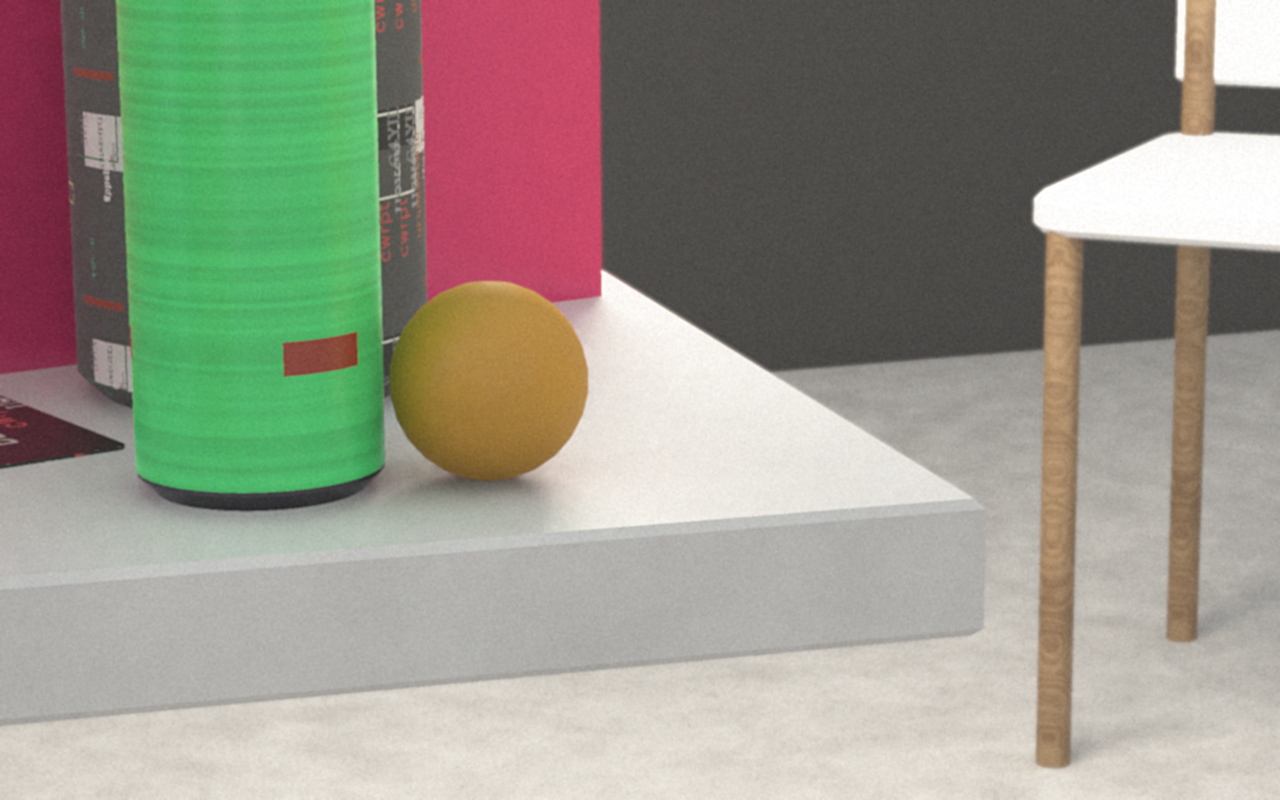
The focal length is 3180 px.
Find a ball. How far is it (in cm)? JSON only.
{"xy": [488, 380], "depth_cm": 66.2}
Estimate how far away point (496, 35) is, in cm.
86.3
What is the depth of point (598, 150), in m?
0.888
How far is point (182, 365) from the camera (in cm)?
65.4
